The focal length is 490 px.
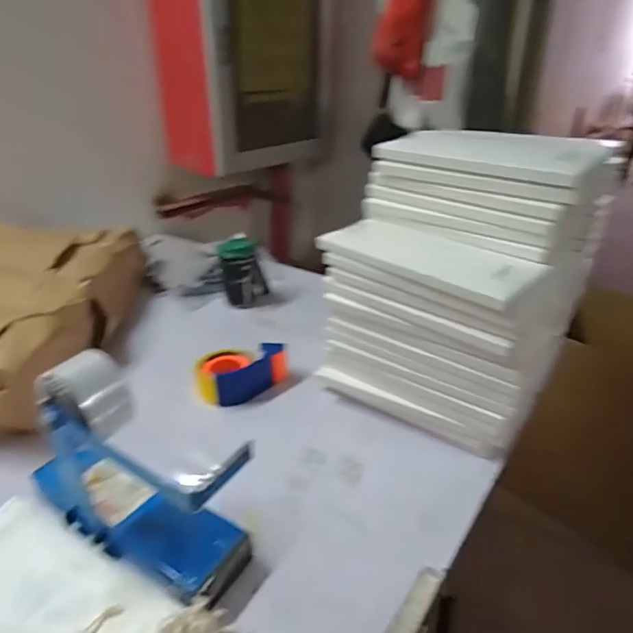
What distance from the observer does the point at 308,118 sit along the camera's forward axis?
1.607m

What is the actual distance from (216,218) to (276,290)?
598mm

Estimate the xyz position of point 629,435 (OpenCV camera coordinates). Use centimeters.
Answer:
(75.7, 28.8, 118.9)

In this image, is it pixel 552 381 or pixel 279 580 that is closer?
pixel 279 580

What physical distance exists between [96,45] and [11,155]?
0.392 m

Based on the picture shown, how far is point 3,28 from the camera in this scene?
3.356 ft

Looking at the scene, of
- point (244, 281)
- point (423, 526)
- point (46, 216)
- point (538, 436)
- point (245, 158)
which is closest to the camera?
point (423, 526)

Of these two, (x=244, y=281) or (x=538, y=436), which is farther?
(x=538, y=436)

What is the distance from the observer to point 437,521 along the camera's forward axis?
23.13 inches

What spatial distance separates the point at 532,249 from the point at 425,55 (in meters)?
1.092

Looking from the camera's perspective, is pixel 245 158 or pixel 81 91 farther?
pixel 245 158

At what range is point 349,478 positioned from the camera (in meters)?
0.645

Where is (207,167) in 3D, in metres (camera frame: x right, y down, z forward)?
(-0.345, -0.473, 1.559)

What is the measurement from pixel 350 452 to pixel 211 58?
1.092 metres

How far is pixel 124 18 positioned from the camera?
50.85 inches

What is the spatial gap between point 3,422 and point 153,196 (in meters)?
0.962

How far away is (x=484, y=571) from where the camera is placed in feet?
4.323

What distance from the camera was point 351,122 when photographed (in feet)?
5.677

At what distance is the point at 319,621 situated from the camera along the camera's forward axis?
494mm

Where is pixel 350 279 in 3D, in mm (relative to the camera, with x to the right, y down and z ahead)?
(49, -54, 708)

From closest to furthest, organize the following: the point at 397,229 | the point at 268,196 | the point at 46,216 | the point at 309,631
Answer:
the point at 309,631 < the point at 397,229 < the point at 46,216 < the point at 268,196

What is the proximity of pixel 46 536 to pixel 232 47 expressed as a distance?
3.905 feet

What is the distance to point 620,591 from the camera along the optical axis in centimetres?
110.9
